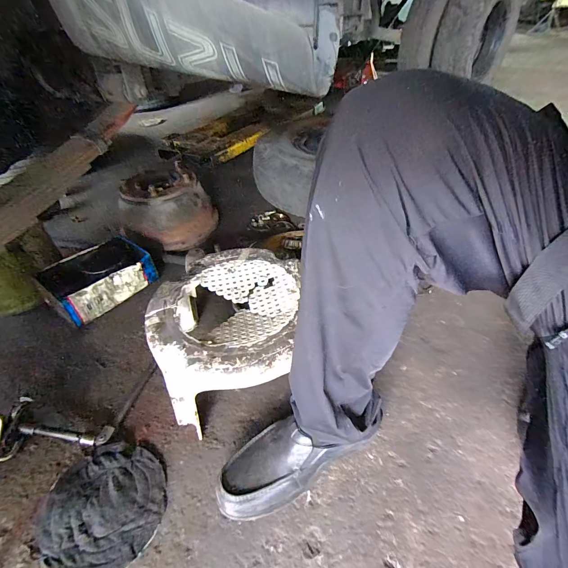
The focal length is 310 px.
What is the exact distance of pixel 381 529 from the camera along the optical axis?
0.471 m

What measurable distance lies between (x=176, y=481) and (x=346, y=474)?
0.291m

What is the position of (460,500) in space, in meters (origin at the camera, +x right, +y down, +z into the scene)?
(0.278, 0.342, 0.494)

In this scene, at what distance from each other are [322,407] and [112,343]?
0.606m

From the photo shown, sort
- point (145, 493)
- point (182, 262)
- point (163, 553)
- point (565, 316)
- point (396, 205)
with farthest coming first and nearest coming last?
point (182, 262) > point (145, 493) > point (163, 553) > point (565, 316) > point (396, 205)

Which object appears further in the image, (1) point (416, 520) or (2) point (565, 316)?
(1) point (416, 520)

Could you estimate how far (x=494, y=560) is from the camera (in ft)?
1.453

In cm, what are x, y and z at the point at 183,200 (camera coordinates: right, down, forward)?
(-32.1, -26.6, 99.7)

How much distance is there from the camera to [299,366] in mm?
384

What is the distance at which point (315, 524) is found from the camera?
0.479m

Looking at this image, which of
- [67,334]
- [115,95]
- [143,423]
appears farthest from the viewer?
[67,334]

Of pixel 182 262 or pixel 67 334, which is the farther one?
pixel 182 262

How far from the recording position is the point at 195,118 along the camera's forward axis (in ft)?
8.359

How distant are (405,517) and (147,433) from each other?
46.5cm

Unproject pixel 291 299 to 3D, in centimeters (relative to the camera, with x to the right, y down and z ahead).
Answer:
(1.4, 2.9, 57.5)

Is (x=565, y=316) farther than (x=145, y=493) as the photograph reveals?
No

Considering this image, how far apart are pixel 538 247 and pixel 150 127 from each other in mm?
2621

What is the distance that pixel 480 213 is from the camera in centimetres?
26.3

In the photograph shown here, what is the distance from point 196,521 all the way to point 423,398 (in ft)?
1.516

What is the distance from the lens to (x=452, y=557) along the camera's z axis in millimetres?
446

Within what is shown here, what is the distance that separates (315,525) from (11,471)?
53.0 centimetres

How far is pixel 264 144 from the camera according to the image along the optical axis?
1254 mm

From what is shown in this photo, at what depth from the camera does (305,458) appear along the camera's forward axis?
1.565ft
